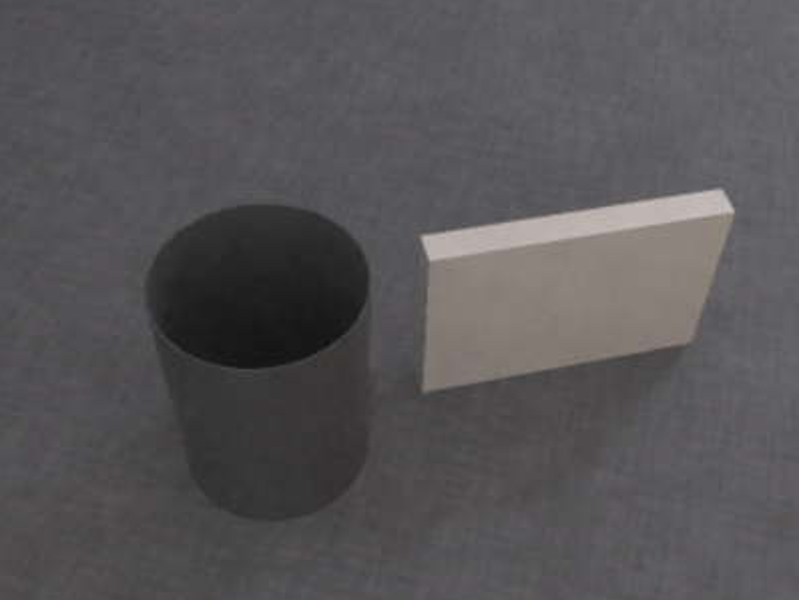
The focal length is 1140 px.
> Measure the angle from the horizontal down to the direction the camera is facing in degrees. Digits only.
49
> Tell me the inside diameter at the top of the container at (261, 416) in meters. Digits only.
0.114
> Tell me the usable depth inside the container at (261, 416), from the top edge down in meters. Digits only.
0.144
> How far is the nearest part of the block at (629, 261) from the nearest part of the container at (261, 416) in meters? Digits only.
0.039
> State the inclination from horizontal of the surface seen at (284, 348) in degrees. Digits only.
89
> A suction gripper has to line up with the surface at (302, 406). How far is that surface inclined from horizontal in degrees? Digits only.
89
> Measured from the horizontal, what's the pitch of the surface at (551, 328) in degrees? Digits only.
90
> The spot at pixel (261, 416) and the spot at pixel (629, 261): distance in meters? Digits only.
0.243
